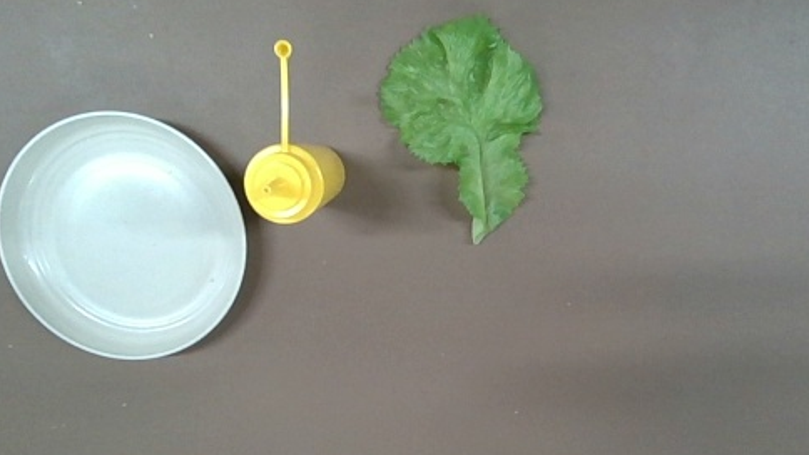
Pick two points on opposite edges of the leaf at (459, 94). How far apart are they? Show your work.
Actual size ≈ 13.9 cm
Edge pixels: (419, 37), (524, 184)
Size in pixels = √((524 − 419)² + (184 − 37)²) = 181 px
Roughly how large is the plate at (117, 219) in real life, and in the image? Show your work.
Actual size ≈ 19.7 cm
Edge pixels: (28, 143), (212, 326)
Size in pixels = √((212 − 28)² + (326 − 143)²) = 260 px
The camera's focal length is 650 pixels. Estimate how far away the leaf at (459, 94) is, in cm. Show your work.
Distance = focal length × actual size ÷ size in pixels = 650 × 13.9 ÷ 181 = 49.9 cm
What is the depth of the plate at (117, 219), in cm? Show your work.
Distance = focal length × actual size ÷ size in pixels = 650 × 19.7 ÷ 260 = 49.2 cm
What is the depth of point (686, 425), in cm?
57.0
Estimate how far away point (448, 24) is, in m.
0.491
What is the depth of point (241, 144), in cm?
51.9
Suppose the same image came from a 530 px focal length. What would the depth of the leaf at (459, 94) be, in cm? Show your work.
Distance = focal length × actual size ÷ size in pixels = 530 × 13.9 ÷ 181 = 40.7 cm
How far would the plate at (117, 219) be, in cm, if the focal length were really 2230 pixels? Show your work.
Distance = focal length × actual size ÷ size in pixels = 2230 × 19.7 ÷ 260 = 169.0 cm
